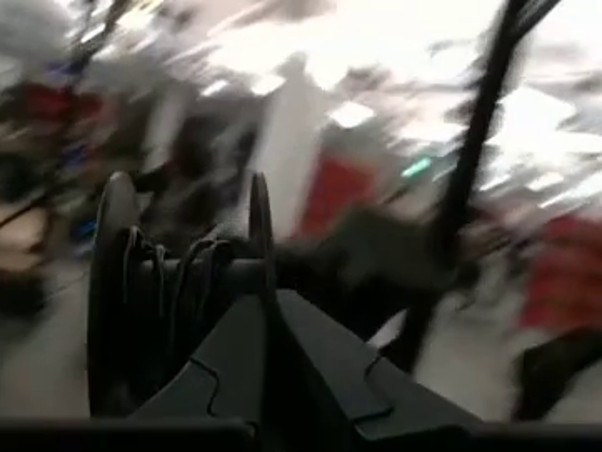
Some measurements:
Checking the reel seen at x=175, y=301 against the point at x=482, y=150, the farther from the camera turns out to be the point at x=482, y=150.
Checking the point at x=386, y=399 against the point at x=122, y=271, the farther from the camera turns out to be the point at x=122, y=271.
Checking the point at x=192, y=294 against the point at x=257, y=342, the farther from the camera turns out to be the point at x=192, y=294.
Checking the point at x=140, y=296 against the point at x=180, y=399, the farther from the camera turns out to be the point at x=140, y=296.
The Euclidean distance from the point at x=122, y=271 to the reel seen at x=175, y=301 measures 1.4cm.
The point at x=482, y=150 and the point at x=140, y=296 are 65.8cm apart.
